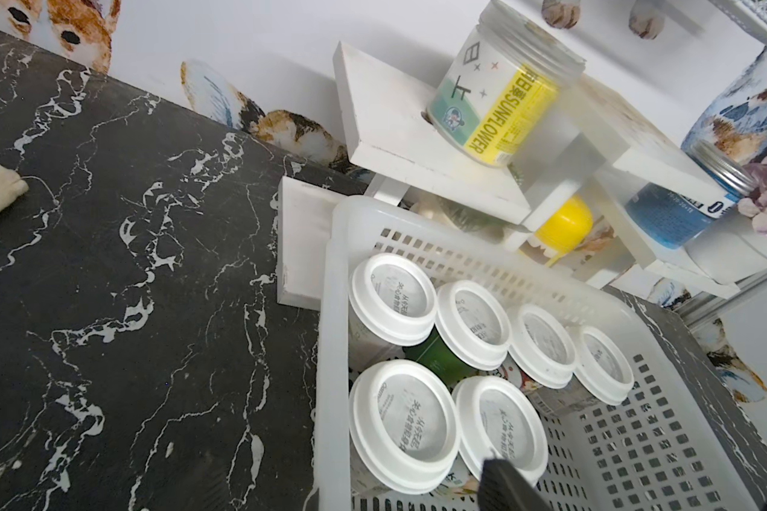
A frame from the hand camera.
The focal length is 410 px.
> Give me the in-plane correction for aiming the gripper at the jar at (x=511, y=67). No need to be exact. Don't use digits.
One hundred seven millimetres to the right, sixty-eight millimetres up.
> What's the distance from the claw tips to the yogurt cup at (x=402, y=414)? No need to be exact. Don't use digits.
One hundred fifty-one millimetres.
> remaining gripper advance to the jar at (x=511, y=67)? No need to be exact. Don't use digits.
Two hundred forty millimetres.
